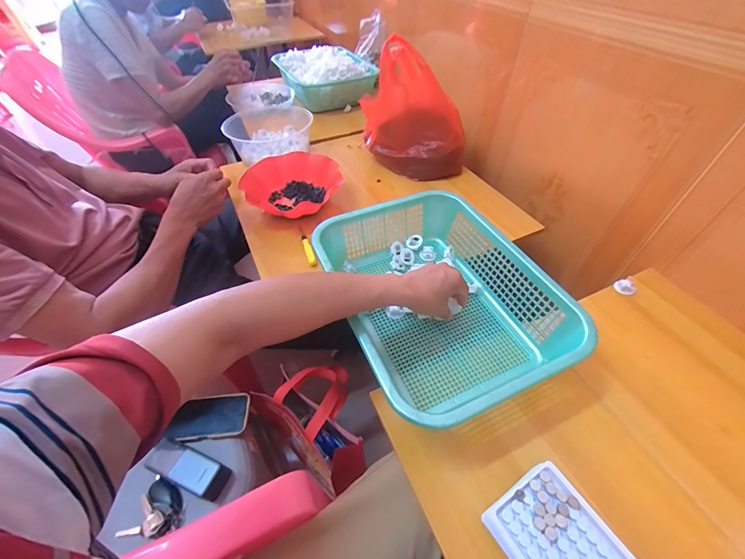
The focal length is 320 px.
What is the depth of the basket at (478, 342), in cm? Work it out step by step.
Edge pixels: (399, 198), (502, 402)
Actual span across the view ≈ 37.1 cm
Span in the image = √((502 - 399)² + (402 - 198)²) = 229 px
Depth = focal length × actual span / span in the image = 320 × 37.1 / 229 = 51.8 cm
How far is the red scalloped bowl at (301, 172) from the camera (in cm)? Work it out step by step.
Edge pixels: (244, 196), (342, 174)
Actual span across the view ≈ 23.9 cm
Span in the image = √((342 - 244)² + (196 - 174)²) = 100 px
Depth = focal length × actual span / span in the image = 320 × 23.9 / 100 = 76.5 cm
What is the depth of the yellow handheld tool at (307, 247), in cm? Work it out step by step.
Edge pixels: (300, 228), (314, 266)
Actual span across the view ≈ 8.7 cm
Span in the image = √((314 - 300)² + (266 - 228)²) = 40 px
Depth = focal length × actual span / span in the image = 320 × 8.7 / 40 = 69.6 cm
